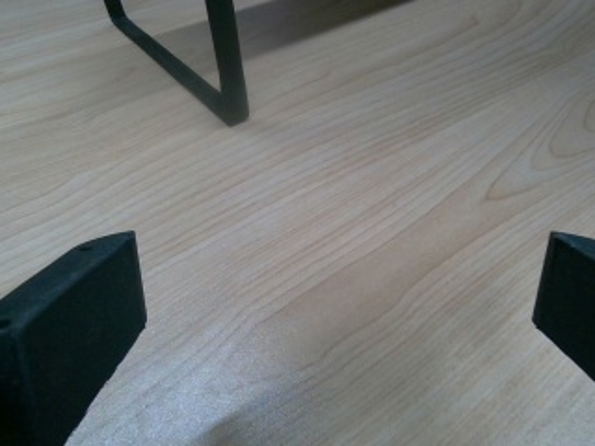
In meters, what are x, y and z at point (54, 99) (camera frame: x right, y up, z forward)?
(-0.176, 0.090, 0.291)

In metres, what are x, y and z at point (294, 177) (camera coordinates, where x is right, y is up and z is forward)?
(-0.001, 0.025, 0.219)

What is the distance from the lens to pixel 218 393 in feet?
0.471

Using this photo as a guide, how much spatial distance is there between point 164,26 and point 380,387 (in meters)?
0.364

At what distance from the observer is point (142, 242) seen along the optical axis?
0.636 feet

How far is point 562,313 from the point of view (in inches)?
3.40

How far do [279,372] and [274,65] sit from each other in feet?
0.775

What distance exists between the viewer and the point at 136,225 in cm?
20.2

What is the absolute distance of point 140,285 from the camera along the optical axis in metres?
0.093

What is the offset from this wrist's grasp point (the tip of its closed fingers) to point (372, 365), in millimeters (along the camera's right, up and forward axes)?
(18, -44, 34)

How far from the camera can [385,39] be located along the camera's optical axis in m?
0.327

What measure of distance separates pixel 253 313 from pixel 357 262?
50 millimetres

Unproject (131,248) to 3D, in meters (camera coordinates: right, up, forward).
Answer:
(-0.037, -0.006, 0.089)

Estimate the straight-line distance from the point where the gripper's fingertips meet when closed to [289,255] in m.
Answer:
0.072

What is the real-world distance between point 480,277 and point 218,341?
0.111 metres

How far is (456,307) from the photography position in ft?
0.528

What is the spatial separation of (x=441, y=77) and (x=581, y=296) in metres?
0.238

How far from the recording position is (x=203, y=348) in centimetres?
15.5

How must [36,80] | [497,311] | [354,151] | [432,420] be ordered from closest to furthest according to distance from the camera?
[432,420] → [497,311] → [354,151] → [36,80]

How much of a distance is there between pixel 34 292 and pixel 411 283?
0.139 meters

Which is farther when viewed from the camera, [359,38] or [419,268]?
[359,38]

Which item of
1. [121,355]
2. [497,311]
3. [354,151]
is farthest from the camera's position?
[354,151]

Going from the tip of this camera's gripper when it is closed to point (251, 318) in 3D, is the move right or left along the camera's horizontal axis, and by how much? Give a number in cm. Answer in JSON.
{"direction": "left", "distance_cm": 2.8}

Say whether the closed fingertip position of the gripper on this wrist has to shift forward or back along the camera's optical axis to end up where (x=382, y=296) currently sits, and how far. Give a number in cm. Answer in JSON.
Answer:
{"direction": "forward", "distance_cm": 5.3}

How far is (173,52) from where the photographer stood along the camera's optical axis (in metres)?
0.327

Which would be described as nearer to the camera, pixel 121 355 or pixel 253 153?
pixel 121 355
